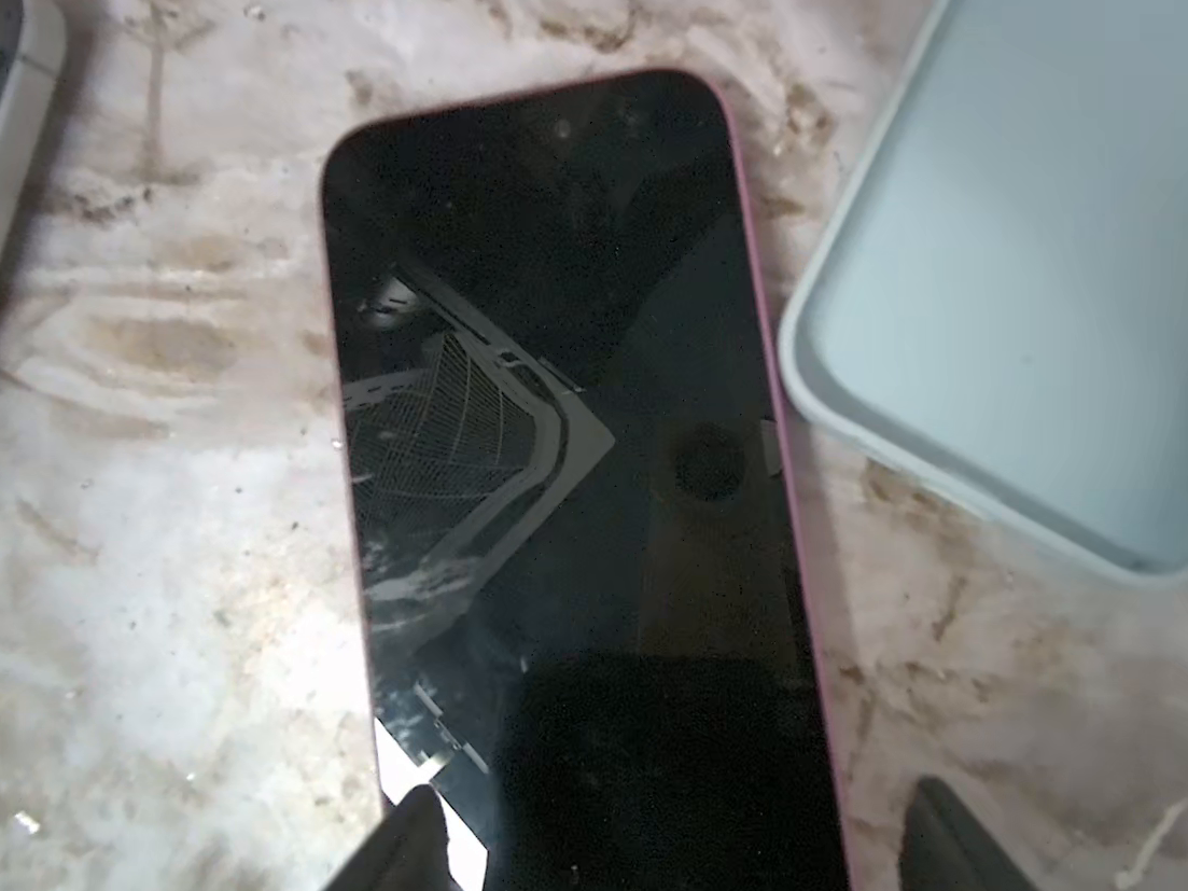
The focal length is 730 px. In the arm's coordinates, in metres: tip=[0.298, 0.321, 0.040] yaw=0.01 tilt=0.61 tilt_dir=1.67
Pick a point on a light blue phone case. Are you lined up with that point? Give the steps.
Light blue phone case: at (1068, 288)
Where the gripper would land, going straight down: (678, 765)
Error right in the image: about 0.067 m
Error up in the image: about 0.072 m
Image right, in the arm's axes = (cos(yaw), sin(yaw)) = (cos(0.01), sin(0.01)) = (1.000, 0.010)
Image up, in the arm's axes = (-sin(yaw), cos(yaw)) = (-0.010, 1.000)
Move = error right * image right + error up * image up = 0.067 * (1.000, 0.010) + 0.072 * (-0.010, 1.000) = (0.066, 0.073) m
Target = tip + move = (0.298, 0.321) + (0.066, 0.073) = (0.364, 0.394) m
Distance to move = sqrt(0.066^2 + 0.073^2) = 0.098 m
Lined up (within 0.02 m)? 0.098 >= 0.02, so no
